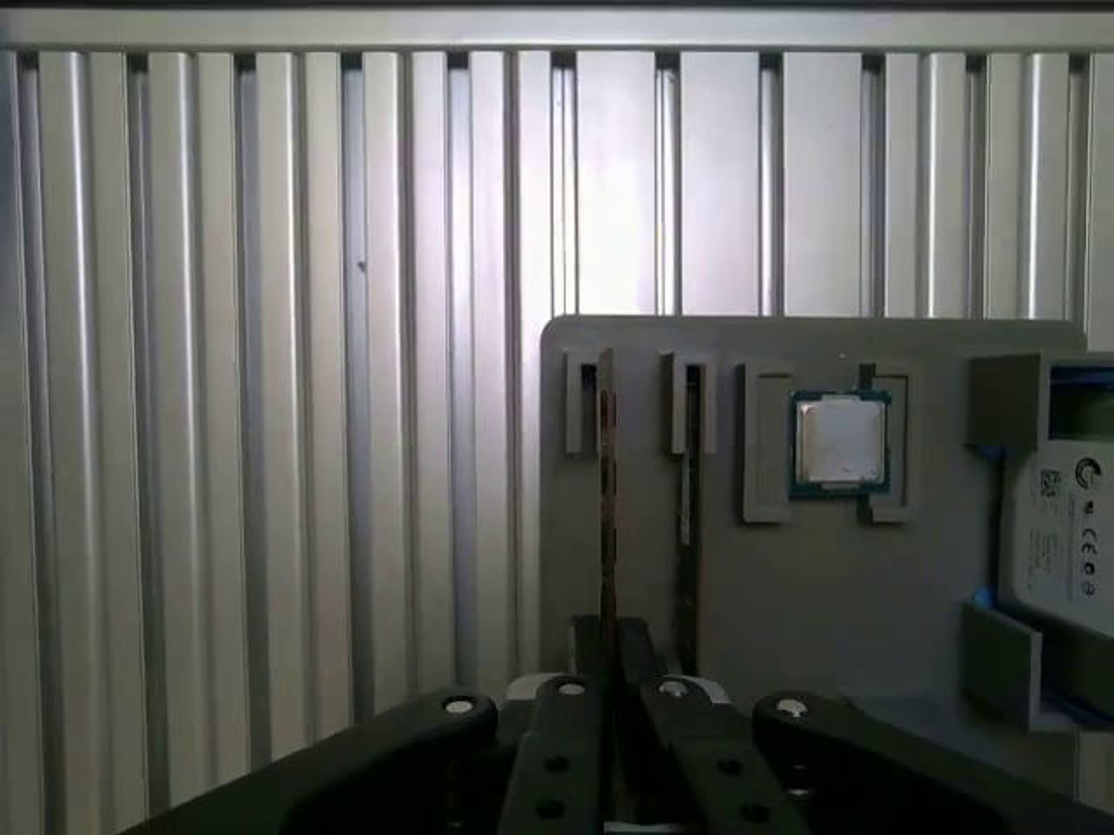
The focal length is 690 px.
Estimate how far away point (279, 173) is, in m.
0.252
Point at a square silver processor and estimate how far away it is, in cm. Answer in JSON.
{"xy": [841, 427], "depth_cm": 24.0}
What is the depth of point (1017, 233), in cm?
25.8
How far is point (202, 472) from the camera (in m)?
0.256
